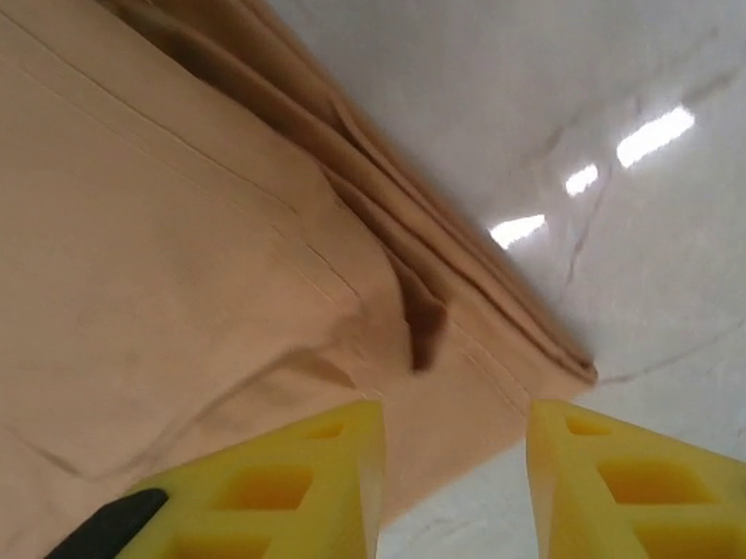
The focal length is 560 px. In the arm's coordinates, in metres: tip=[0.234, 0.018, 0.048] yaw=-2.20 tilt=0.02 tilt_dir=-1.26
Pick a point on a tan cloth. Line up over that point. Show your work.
Tan cloth: pixel (225, 265)
Going straight down, the gripper lands at: (450, 300)
Offset right in the image ≈ -0.048 m
Offset up in the image ≈ 0.010 m
Image right, in the arm's axes = (cos(yaw), sin(yaw)) = (cos(-2.20), sin(-2.20)) = (-0.589, -0.808)
Image up, in the arm's axes = (-sin(yaw), cos(yaw)) = (0.808, -0.589)
Move = offset right × image right + offset up × image up = -0.048 × (-0.589, -0.808) + 0.010 × (0.808, -0.589) = (0.036, 0.033) m
Goal = tip + move = (0.234, 0.018) + (0.036, 0.033) = (0.270, 0.051) m
Distance to move = √(0.036² + 0.033²) = 0.049 m
Lined up to begin with (within 0.02 m)? 0.049 ≥ 0.02, so no
